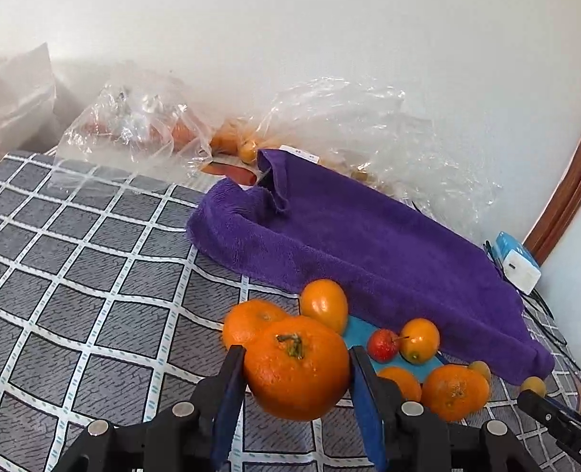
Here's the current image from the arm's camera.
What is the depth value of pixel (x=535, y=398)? About 145 millimeters from the camera.
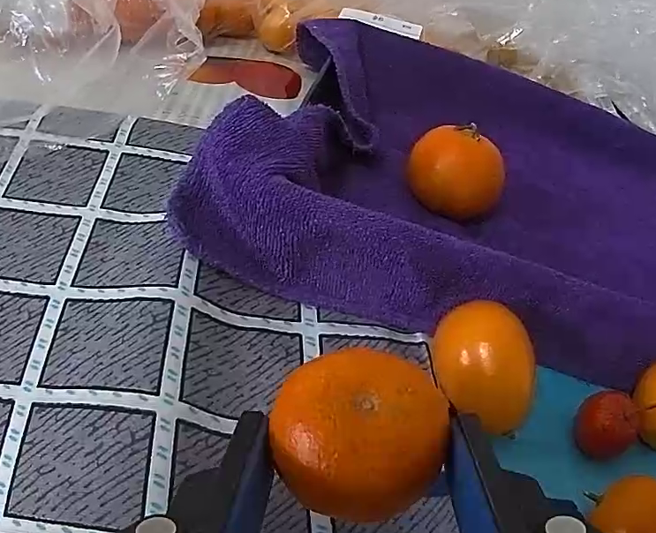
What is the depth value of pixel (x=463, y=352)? About 154 millimeters from the camera.
